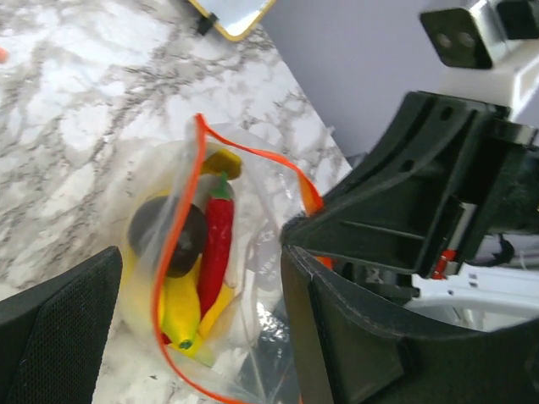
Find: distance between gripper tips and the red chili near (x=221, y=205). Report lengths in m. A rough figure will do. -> 0.16 meters.
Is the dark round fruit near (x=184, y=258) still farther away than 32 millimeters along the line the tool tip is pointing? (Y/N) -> Y.
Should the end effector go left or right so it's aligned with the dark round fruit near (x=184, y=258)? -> Left.
